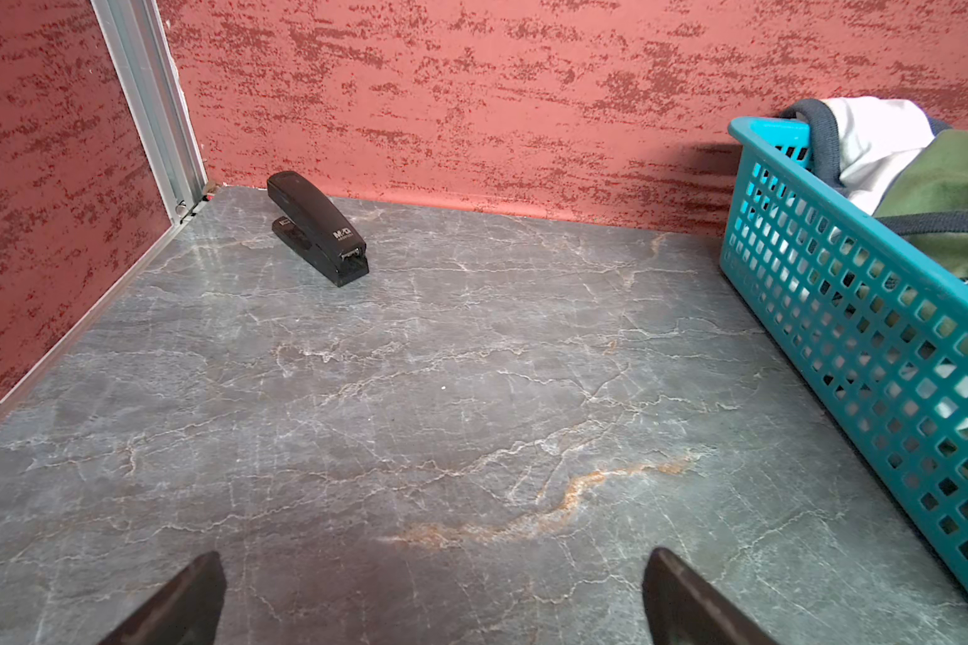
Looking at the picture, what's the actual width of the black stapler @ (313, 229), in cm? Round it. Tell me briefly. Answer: The black stapler @ (313, 229) is approximately 5 centimetres in width.
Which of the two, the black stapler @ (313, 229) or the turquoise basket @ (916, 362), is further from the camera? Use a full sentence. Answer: Between the black stapler @ (313, 229) and the turquoise basket @ (916, 362), the one lying at greater depth is the black stapler.
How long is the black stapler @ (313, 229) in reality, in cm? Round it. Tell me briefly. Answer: Along its longest axis, the black stapler @ (313, 229) measures 11 centimetres.
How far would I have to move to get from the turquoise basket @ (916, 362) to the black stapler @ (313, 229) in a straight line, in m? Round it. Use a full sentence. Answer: distance from the turquoise basket @ (916, 362) to the black stapler @ (313, 229) is roughly 0.35 metres
